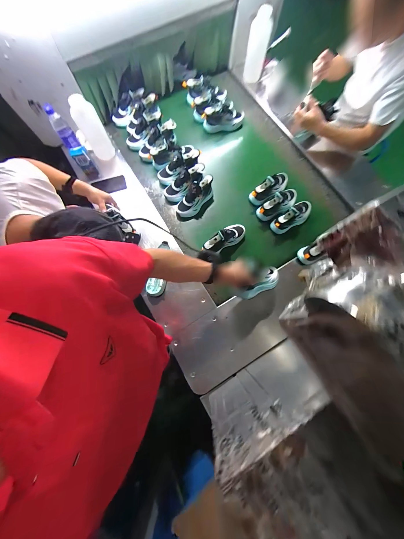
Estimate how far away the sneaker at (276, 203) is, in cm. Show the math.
Edge pixels: (259, 220), (295, 190)
True span parallel to the image plane ≈ 21.1 cm
Apparent span = √((295 - 259)² + (220 - 190)²) = 47 px
Focal length ≈ 200 px
Distance = focal length × true span / apparent span = 200 × 21.1 / 47 = 89.8 cm
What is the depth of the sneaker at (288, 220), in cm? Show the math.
Edge pixels: (272, 231), (311, 206)
True span parallel to the image plane ≈ 20.6 cm
Apparent span = √((311 - 272)² + (231 - 206)²) = 46 px
Distance = focal length × true span / apparent span = 200 × 20.6 / 46 = 89.6 cm
